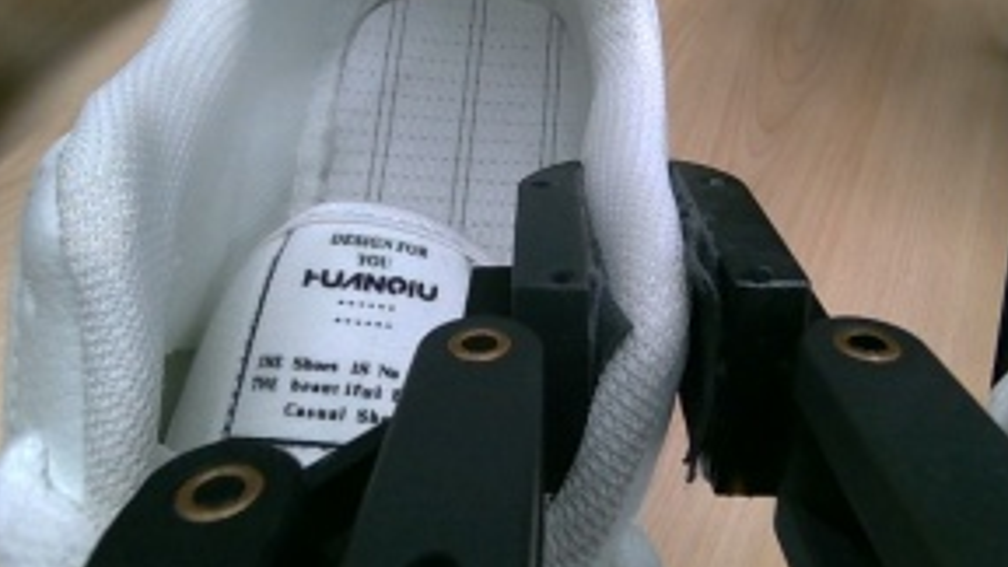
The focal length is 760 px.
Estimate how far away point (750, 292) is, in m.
0.077
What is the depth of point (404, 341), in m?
0.107
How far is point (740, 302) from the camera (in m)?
0.078
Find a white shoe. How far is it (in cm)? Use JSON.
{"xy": [397, 54], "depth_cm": 17.8}
